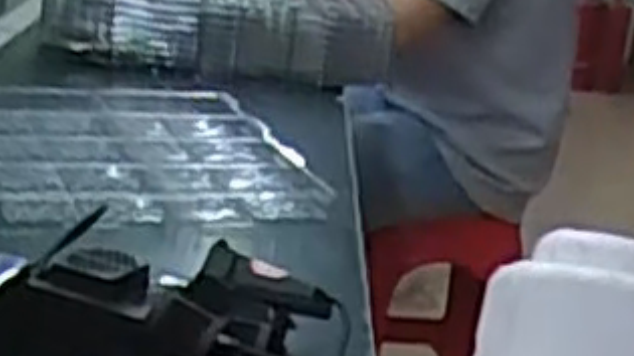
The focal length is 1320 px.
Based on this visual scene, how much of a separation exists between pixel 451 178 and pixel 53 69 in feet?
2.979

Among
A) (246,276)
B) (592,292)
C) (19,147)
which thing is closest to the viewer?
(592,292)

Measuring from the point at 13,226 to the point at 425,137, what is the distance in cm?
120.3

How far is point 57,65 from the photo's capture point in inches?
53.98

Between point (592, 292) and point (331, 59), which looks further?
point (331, 59)

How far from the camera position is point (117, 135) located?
1.143 m

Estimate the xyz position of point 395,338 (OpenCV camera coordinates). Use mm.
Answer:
(147, 302, 2466)

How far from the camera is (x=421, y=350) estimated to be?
2.486 metres

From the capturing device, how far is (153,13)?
4.776 feet

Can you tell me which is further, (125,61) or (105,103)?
(125,61)

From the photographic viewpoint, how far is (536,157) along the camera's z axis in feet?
7.319

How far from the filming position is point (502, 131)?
217.1cm

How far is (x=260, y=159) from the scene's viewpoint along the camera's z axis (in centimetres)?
111.2

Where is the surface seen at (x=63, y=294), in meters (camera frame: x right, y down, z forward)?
(-0.133, 0.061, 0.687)

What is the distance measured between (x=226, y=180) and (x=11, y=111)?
0.228 metres

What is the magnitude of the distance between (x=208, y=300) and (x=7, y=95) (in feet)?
2.042

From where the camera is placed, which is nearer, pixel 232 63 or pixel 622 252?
pixel 622 252

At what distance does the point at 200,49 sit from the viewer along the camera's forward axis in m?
1.482

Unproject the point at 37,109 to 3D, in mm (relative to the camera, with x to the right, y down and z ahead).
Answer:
(-250, -61, 1178)

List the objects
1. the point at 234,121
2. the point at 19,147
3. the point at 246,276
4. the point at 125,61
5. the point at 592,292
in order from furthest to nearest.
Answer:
the point at 125,61, the point at 234,121, the point at 19,147, the point at 246,276, the point at 592,292

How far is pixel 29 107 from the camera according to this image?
1179 mm

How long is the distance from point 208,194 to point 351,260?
145 mm

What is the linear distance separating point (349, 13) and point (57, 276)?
101.3 centimetres
